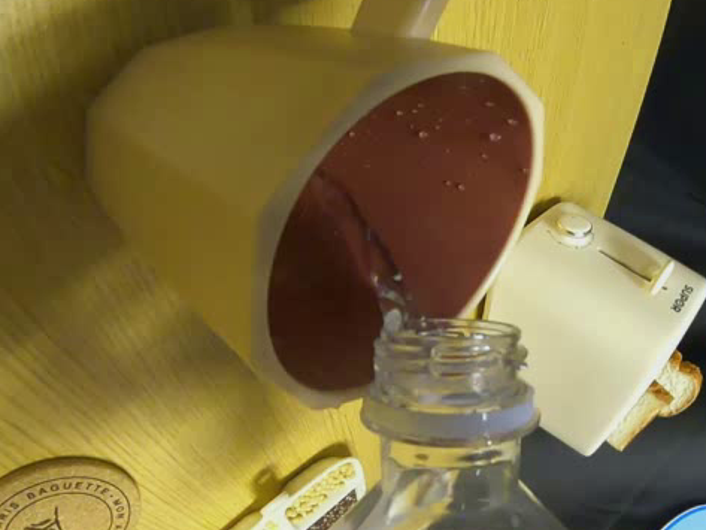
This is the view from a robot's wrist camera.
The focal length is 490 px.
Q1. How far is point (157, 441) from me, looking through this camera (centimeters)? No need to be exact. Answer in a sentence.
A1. It's roughly 22cm from the lens.

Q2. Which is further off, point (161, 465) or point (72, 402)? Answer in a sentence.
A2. Point (161, 465) is farther.

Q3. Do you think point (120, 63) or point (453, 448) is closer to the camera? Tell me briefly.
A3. Point (453, 448), I think.

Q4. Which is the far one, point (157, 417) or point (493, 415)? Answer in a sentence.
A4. The farther one is point (157, 417).

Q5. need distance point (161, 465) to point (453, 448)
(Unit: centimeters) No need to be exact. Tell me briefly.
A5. approx 21cm

